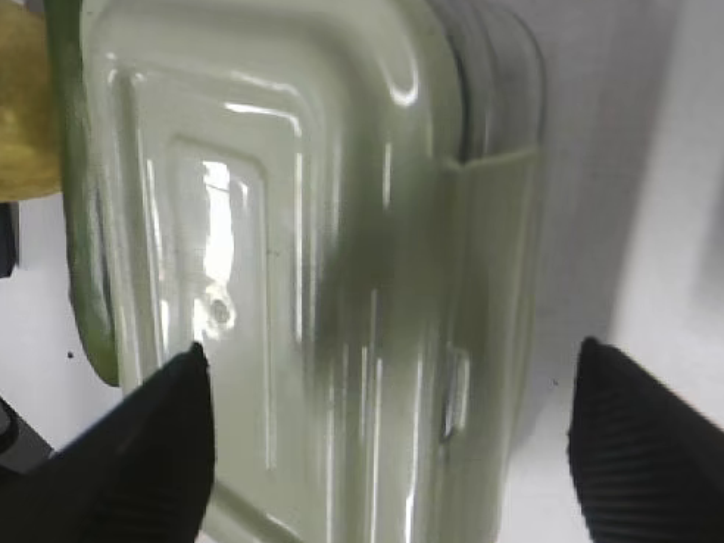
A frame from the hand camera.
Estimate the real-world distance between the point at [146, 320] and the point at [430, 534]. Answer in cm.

8.0 centimeters

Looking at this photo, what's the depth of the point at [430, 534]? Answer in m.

0.142 meters

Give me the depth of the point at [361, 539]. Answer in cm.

14.4 centimeters

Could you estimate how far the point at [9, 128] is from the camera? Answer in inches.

9.6 inches

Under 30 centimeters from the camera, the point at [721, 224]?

yep

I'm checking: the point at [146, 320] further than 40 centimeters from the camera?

nope

